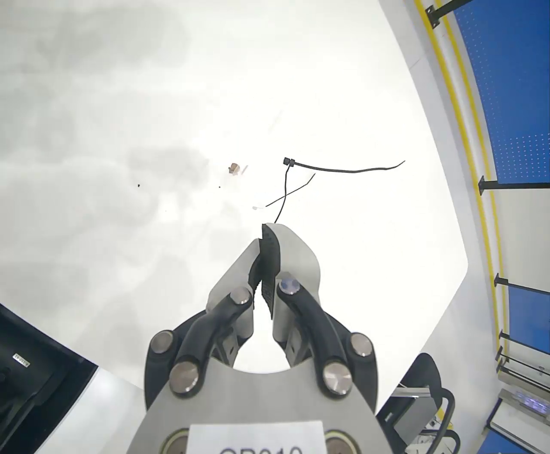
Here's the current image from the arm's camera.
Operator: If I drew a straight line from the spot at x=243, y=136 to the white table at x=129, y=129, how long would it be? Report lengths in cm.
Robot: about 10.8 cm
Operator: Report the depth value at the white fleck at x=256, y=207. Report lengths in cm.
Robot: about 24.3 cm
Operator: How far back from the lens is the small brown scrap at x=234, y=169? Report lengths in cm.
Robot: about 22.6 cm
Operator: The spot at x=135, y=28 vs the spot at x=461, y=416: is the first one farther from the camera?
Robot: no
